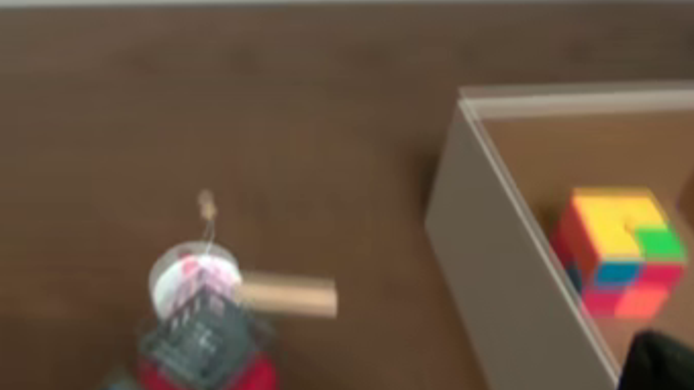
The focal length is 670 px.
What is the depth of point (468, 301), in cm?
36.4
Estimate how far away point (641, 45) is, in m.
0.624
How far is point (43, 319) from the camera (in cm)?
35.6
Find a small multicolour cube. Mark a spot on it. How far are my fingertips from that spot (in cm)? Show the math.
Where the fingertips would meet: pixel (286, 366), depth: about 9.5 cm
Small multicolour cube: pixel (617, 244), depth: about 35.2 cm
Forward = object depth - fingertip depth = 35.2 - 9.5 = 25.7 cm
Right of the fingertips: about 17.4 cm
Down from the fingertips: about 2.6 cm
Total distance = sqrt(forward^2 + right^2 + down^2) = sqrt(25.7^2 + 17.4^2 + 2.6^2) = 31.1 cm
